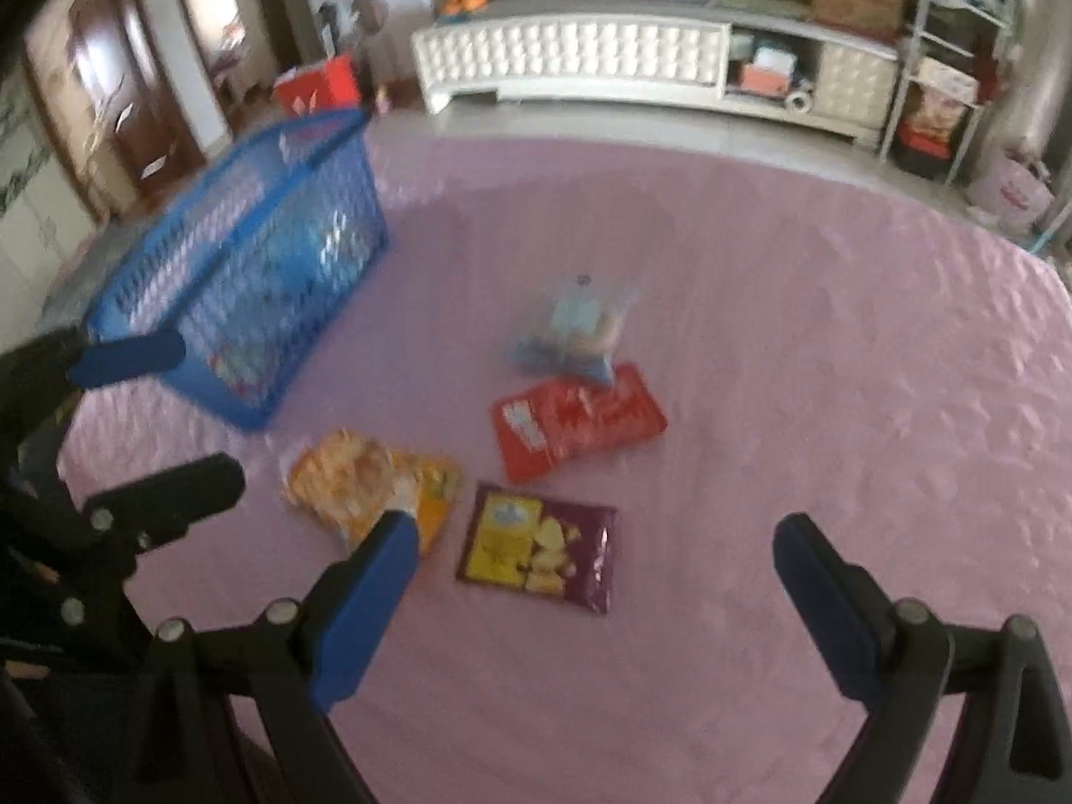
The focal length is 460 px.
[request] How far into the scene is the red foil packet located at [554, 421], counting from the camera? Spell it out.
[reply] two hundred forty-five millimetres
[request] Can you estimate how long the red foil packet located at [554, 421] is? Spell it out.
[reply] eighty-seven millimetres
